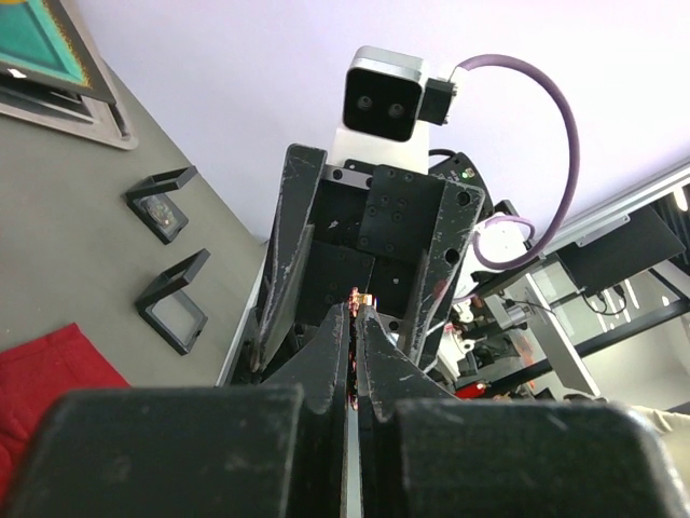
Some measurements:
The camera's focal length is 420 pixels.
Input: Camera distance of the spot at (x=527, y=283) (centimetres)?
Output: Somewhere near 97.1 centimetres.
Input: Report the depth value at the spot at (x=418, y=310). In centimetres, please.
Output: About 20.0 centimetres from the camera.
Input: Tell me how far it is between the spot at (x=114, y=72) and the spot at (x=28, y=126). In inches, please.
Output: approx 10.5 inches
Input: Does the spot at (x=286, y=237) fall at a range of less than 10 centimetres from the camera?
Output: Nope
